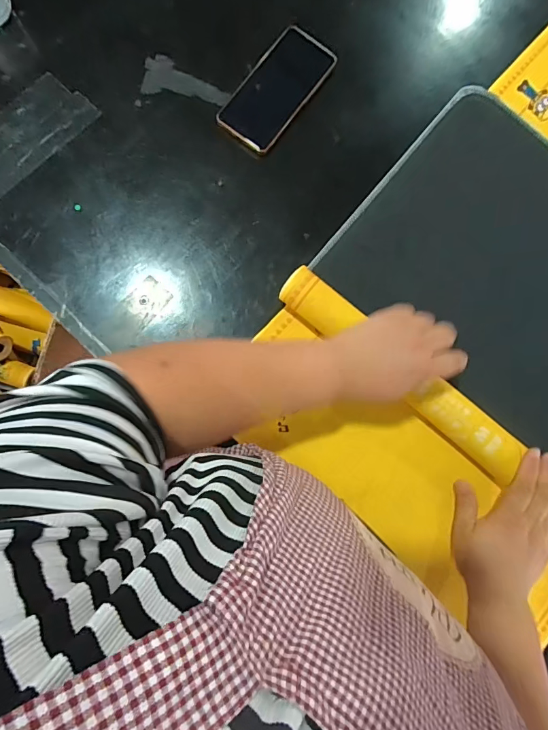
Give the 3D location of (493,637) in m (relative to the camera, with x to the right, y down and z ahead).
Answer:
(0.221, 0.274, 0.396)

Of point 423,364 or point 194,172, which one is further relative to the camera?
point 194,172

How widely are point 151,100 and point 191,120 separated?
0.184ft

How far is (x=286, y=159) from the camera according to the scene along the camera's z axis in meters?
0.500

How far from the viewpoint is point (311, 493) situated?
10.25 inches

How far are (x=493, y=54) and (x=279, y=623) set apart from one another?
728 mm

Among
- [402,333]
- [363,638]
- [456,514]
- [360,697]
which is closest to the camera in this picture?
[360,697]

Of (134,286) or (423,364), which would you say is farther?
(134,286)

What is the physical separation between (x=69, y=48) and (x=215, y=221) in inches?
11.82

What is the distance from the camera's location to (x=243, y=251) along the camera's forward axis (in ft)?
1.613

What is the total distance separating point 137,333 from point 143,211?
0.155m

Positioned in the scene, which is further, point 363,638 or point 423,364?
point 423,364

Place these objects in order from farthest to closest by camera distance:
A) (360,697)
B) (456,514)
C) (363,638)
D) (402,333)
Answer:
(456,514) > (402,333) > (363,638) > (360,697)

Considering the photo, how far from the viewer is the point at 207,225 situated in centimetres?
49.5

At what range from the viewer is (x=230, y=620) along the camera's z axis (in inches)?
5.97

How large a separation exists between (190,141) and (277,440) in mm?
390

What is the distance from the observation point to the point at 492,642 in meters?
0.396

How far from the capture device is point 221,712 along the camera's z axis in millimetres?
131

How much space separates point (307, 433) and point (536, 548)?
0.266m

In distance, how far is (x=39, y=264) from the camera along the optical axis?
472mm

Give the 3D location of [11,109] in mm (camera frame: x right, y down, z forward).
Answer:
(-321, -314, 483)

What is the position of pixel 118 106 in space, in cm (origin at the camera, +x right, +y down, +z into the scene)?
(-19.6, -32.6, 49.7)

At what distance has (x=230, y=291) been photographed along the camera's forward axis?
48.5 centimetres
